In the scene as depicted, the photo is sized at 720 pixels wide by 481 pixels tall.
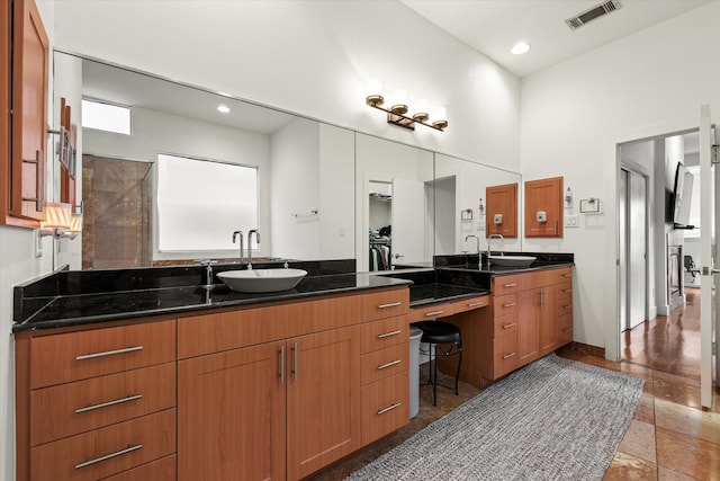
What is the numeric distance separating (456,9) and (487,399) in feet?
10.5

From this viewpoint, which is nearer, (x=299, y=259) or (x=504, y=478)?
(x=504, y=478)

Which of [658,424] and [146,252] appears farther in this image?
[658,424]

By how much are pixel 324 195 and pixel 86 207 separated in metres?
1.33

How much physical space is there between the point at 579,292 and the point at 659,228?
2.48 metres

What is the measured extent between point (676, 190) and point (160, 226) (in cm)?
654

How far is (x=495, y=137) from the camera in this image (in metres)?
3.74

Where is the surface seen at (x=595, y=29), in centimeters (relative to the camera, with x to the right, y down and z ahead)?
(224, -200, 316)

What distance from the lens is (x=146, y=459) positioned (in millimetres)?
1134

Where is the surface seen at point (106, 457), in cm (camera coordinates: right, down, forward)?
(-81, 69, 106)

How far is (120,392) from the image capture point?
1.09 metres

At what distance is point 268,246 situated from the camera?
2.07 metres

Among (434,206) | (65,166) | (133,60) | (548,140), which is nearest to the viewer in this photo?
(65,166)

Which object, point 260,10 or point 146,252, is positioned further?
point 260,10

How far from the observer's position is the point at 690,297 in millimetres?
6305

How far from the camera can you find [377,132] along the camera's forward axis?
268 cm

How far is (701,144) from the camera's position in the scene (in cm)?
242

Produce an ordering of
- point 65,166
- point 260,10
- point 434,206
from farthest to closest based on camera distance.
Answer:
point 434,206 → point 260,10 → point 65,166

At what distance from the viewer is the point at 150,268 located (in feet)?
5.59

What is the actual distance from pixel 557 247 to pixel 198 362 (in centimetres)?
378

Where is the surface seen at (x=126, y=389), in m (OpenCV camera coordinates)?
(-0.77, 0.49, 1.10)

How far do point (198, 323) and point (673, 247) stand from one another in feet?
22.9

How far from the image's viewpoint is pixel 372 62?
261 cm
